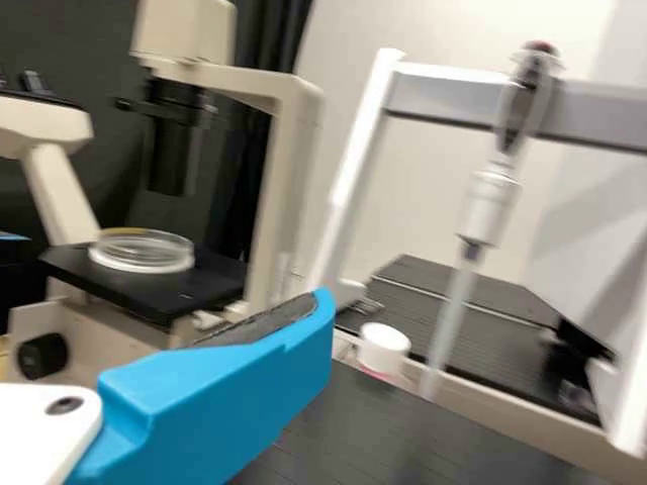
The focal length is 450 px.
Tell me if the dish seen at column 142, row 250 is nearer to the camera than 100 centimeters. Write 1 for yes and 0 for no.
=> 1
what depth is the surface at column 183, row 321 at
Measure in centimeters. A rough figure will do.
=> 39
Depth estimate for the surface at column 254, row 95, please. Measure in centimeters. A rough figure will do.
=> 39
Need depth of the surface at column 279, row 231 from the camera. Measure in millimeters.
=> 389
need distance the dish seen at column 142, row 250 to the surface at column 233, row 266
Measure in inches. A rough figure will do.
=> 4
